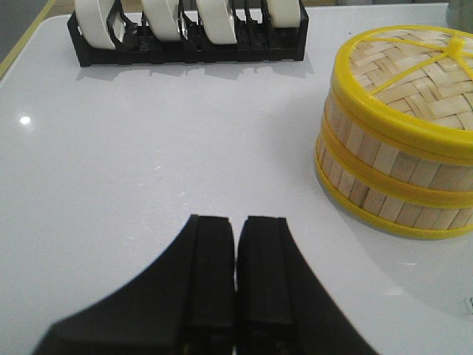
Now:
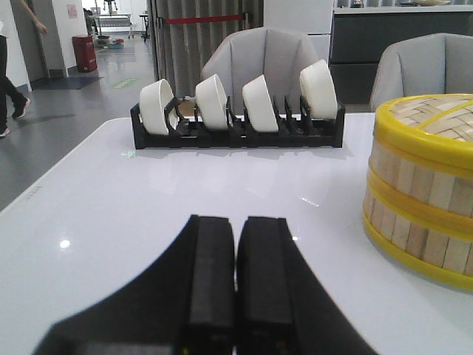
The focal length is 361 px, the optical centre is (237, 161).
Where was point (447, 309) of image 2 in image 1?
[376, 253]
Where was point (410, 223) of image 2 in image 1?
[354, 179]
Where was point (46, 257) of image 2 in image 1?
[8, 217]
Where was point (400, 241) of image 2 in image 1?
[344, 190]
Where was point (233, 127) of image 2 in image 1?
[187, 37]
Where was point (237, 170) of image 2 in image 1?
[194, 95]
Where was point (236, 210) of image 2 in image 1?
[194, 150]
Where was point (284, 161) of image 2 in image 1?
[243, 81]
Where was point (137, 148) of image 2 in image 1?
[81, 65]
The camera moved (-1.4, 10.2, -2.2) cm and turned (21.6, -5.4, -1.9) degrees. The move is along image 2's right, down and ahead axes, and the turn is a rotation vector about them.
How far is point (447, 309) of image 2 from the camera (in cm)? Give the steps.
Same point in image 1: (376, 253)
Lens distortion: small
Corrected for the turn = (376, 253) rotated by (-21.6, 5.4, 1.9) degrees = (444, 439)
Disparity in y = 439 − 309 = 130 px
Pixels from centre = 439 − 161 = 278 px
Depth = (focal length × move down − pixels from centre × move ahead) / disparity = (361 × 10.2 − 278 × (-2.2)) / 130 = (3682.2 − (-611.6)) / 130 = 4293.8 / 130 = 33.0 cm
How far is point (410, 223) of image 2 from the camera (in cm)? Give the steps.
Same point in image 1: (354, 179)
Lens distortion: small
Corrected for the turn = (354, 179) rotated by (-21.6, 5.4, 1.9) degrees = (404, 334)
Disparity in y = 334 − 223 = 111 px
Pixels from centre = 334 − 161 = 173 px
Depth = (focal length × move down − pixels from centre × move ahead) / disparity = (361 × 10.2 − 173 × (-2.2)) / 111 = (3682.2 − (-380.6)) / 111 = 4062.8 / 111 = 36.6 cm
